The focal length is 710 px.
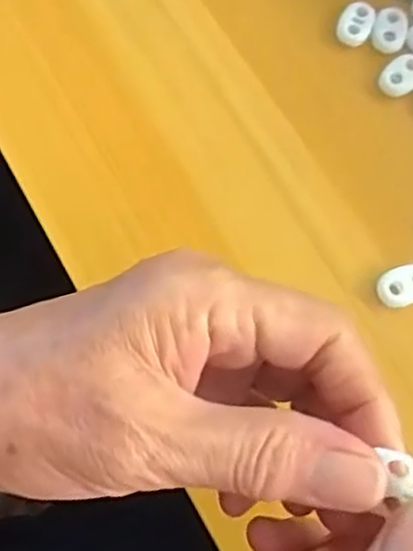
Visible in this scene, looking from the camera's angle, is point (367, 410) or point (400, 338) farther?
point (400, 338)

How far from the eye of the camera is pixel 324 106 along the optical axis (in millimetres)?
311

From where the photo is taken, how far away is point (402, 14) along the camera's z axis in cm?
31.6

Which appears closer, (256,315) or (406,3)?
(256,315)

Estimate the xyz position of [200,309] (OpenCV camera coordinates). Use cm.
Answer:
(-0.2, 0.9, 18.6)

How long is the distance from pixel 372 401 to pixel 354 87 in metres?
0.171

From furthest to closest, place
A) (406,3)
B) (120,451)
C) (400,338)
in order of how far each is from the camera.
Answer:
(406,3) > (400,338) > (120,451)

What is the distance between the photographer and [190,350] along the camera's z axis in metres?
0.189

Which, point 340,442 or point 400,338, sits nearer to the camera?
point 340,442

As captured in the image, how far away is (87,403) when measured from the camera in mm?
176

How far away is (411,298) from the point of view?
0.286 metres

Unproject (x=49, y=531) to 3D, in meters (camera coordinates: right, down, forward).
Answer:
(-0.089, 0.144, 0.405)

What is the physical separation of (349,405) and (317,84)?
17.2cm

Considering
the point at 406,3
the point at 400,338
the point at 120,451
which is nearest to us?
the point at 120,451

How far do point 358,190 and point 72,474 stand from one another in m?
0.179

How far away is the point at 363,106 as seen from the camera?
31.1 cm

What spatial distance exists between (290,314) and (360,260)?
112 millimetres

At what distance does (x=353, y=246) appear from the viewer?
0.968 ft

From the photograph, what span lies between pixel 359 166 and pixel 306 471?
16.0cm

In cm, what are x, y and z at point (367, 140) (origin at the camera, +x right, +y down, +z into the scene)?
(7.0, -5.9, 30.7)

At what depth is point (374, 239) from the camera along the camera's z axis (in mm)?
296

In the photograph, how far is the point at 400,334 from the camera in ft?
0.940

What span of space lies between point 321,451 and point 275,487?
0.015m
